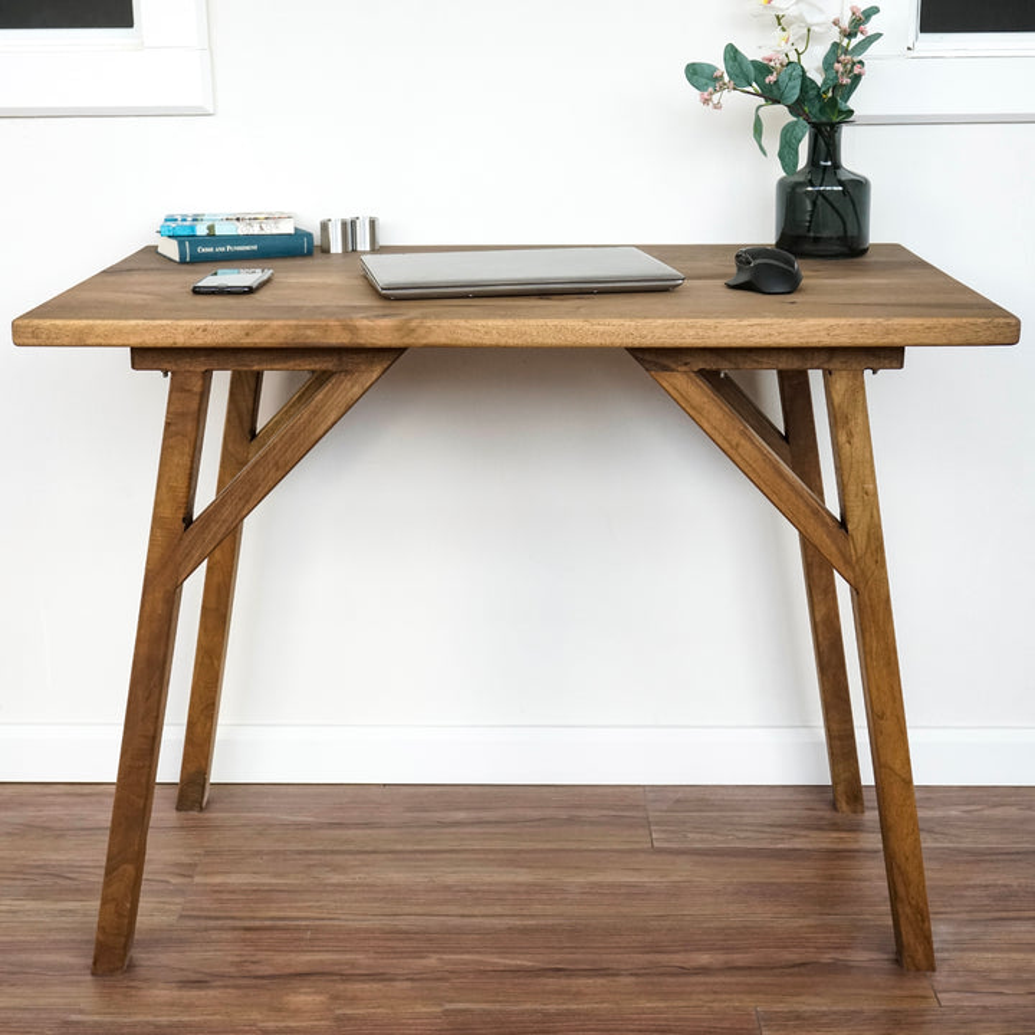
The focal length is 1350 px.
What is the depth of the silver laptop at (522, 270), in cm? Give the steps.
Edges: (365, 276), (671, 266)
Real span ≈ 34.9 cm
Apparent span = √((671 − 365)² + (276 − 266)²) = 306 px
Distance = focal length × real span / apparent span = 1350 × 34.9 / 306 = 154.0 cm
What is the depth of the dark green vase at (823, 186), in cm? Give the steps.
Edges: (822, 124), (822, 258)
Real span ≈ 17.2 cm
Apparent span = 258 − 124 = 134 px
Distance = focal length × real span / apparent span = 1350 × 17.2 / 134 = 173.3 cm
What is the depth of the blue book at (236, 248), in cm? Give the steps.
Edges: (157, 252), (314, 241)
Real span ≈ 20.5 cm
Apparent span = √((314 − 157)² + (252 − 241)²) = 157 px
Distance = focal length × real span / apparent span = 1350 × 20.5 / 157 = 176.3 cm
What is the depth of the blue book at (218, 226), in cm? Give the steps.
Edges: (159, 225), (295, 224)
Real span ≈ 17.8 cm
Apparent span = √((295 − 159)² + (225 − 224)²) = 136 px
Distance = focal length × real span / apparent span = 1350 × 17.8 / 136 = 176.7 cm
